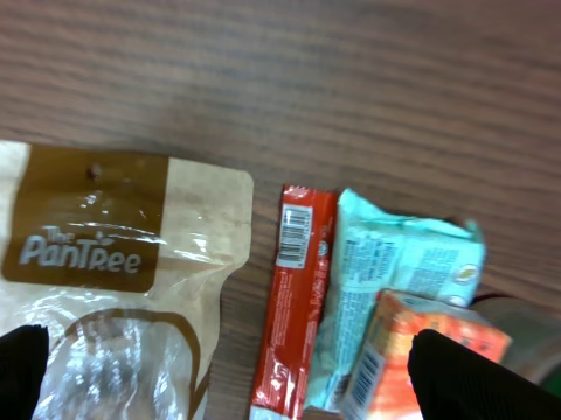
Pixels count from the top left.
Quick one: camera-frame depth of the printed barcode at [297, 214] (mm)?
It's roughly 196 millimeters from the lens.
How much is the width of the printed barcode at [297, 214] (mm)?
I'd say 15 millimeters.
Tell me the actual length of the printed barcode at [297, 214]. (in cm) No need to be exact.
3 centimeters end to end.
